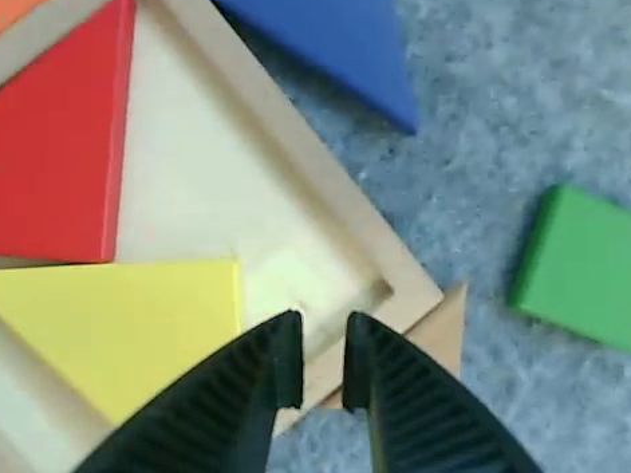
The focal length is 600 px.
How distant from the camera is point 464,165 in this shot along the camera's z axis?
0.164 m

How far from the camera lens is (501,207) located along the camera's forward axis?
0.164 meters

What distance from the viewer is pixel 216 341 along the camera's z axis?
153 millimetres

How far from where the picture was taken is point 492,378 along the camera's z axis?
16.5 cm

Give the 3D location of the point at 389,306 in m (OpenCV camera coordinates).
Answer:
(0.019, 0.018, 0.157)

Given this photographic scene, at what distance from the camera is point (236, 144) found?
15.8 centimetres

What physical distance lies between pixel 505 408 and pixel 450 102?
8.5 centimetres

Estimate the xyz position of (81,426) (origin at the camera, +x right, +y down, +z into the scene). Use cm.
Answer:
(-6.0, 4.9, 16.0)

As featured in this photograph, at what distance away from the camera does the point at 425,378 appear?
100 mm

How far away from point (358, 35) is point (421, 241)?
5.7 cm

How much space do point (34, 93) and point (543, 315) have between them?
140mm

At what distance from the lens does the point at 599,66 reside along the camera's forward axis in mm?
164

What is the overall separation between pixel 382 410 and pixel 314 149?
3.14 inches

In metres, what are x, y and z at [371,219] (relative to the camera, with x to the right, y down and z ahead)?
(0.015, -0.005, 0.156)

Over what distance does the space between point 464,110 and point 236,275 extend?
7.6 cm

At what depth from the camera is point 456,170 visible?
164 millimetres

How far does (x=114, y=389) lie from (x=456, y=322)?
0.087 m

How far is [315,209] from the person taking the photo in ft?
0.509
